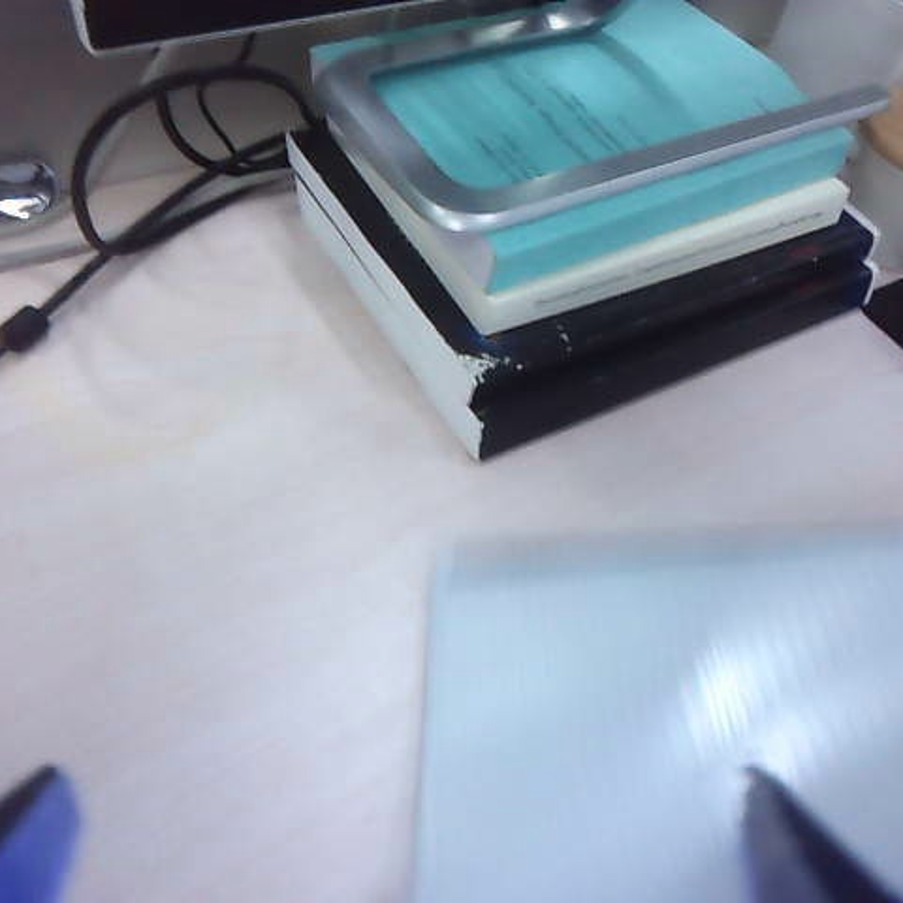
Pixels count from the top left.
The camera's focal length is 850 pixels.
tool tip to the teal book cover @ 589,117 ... 42.4 cm.
